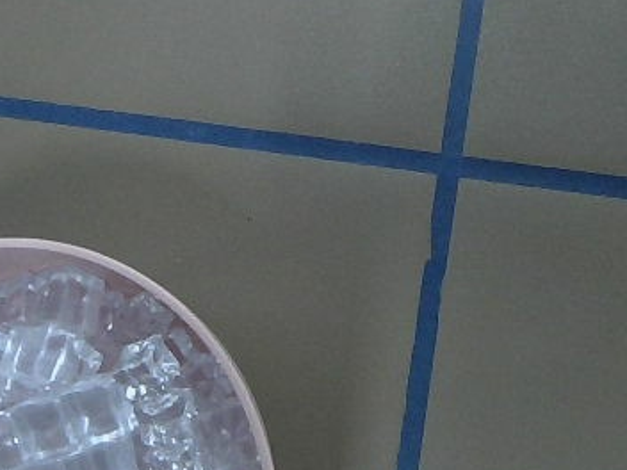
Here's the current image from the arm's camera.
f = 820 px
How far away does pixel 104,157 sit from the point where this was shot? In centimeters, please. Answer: 40.1 centimeters.
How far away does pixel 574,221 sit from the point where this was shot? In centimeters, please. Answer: 37.3 centimeters.
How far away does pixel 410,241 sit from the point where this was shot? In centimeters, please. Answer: 38.1 centimeters.
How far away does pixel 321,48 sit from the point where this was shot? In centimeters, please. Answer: 38.9 centimeters.
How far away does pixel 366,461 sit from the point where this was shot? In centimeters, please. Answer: 38.0 centimeters.
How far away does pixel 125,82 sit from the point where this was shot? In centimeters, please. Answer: 40.1 centimeters.
